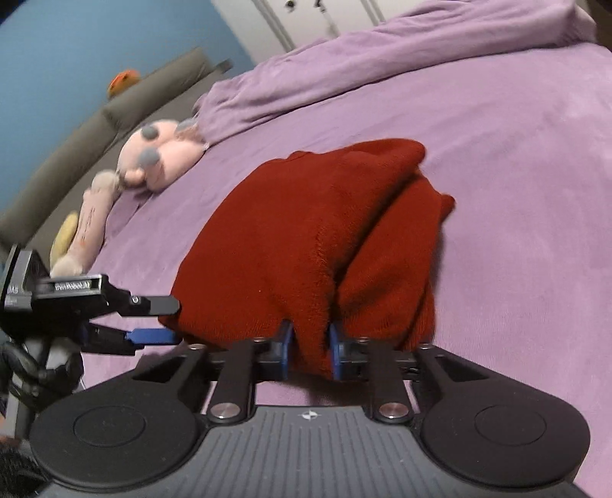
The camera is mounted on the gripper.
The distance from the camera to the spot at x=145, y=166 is 91 centimeters.
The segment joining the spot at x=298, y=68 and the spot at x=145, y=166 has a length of 66 centimeters.
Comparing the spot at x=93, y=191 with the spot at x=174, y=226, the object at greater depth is the spot at x=93, y=191.
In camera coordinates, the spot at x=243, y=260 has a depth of 22 centimeters.
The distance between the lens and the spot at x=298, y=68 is 81 centimeters.
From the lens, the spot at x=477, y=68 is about 41 centimeters away.
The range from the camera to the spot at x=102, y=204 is 96 centimeters.
